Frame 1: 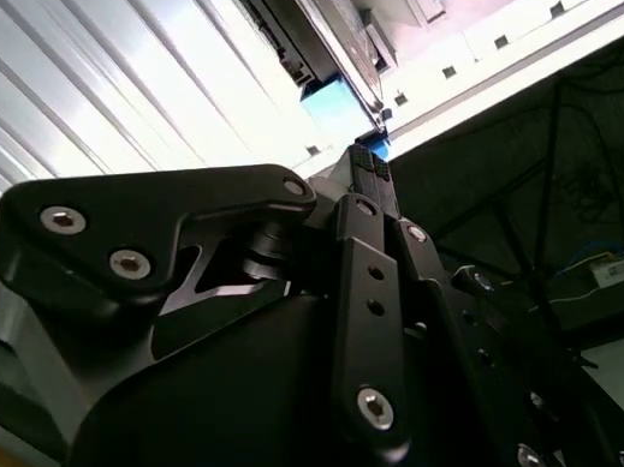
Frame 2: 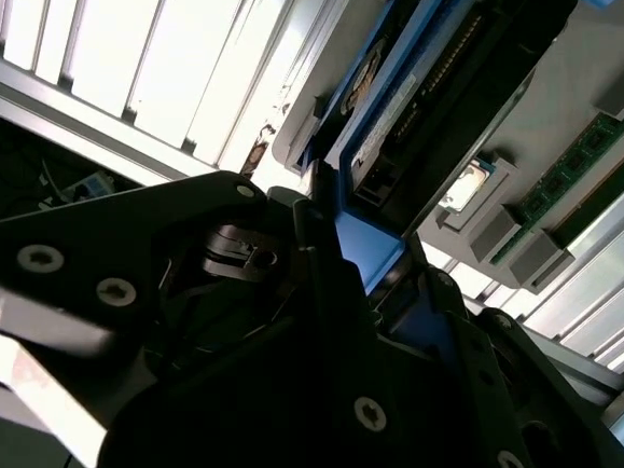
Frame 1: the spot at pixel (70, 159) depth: 15.9 inches
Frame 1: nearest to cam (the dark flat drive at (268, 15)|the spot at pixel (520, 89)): the dark flat drive at (268, 15)
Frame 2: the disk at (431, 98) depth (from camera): 4.6 inches
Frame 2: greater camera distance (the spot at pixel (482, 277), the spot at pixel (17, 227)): the spot at pixel (482, 277)
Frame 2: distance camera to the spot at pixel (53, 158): 46.4 inches
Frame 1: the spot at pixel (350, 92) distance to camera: 7.5 inches
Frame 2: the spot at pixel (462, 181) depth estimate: 10.0 inches
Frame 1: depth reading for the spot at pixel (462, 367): 3.2 inches
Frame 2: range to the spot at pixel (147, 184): 11.4 inches
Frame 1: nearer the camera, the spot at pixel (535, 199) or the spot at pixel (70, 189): the spot at pixel (70, 189)
